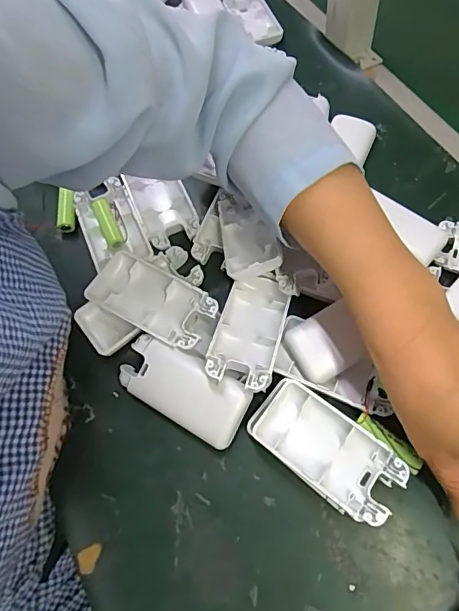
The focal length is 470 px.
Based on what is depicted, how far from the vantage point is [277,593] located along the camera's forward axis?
303mm

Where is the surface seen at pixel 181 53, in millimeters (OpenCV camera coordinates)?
(-25, -140, 248)

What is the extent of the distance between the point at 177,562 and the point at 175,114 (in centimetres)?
27.1

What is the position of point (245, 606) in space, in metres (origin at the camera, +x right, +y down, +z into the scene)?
(0.013, 0.176, 0.303)

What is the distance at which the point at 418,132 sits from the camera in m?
0.414

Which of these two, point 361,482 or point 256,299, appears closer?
point 361,482

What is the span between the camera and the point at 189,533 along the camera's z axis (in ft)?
1.057

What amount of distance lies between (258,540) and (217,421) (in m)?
0.077

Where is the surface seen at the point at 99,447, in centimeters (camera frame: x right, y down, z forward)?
(-8.5, 9.4, 35.1)

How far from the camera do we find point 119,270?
0.374 meters

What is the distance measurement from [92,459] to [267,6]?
1.578 ft

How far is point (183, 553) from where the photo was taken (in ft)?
1.044

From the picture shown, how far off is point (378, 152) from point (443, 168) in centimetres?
6.3

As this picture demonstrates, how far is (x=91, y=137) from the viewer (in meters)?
0.242

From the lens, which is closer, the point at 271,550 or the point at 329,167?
the point at 329,167

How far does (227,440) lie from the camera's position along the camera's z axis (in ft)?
1.074

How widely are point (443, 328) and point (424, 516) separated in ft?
0.448

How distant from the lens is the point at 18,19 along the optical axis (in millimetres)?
201

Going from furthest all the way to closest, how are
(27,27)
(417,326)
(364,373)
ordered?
(364,373) > (417,326) > (27,27)

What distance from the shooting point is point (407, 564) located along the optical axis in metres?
0.297

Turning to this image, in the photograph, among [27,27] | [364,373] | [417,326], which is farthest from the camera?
[364,373]

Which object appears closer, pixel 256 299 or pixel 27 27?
pixel 27 27

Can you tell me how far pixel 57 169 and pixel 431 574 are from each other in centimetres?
32.3
